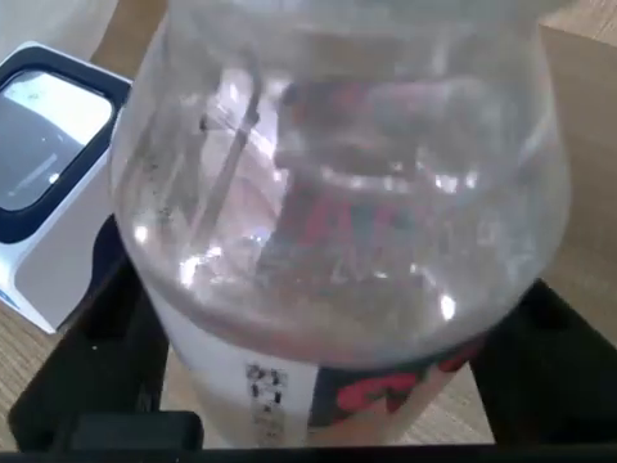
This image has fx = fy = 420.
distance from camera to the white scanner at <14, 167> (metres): 0.182
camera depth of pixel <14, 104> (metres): 0.204
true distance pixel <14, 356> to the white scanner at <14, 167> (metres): 0.091
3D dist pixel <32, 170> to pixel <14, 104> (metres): 0.051
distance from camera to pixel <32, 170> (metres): 0.182
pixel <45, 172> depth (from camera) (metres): 0.182
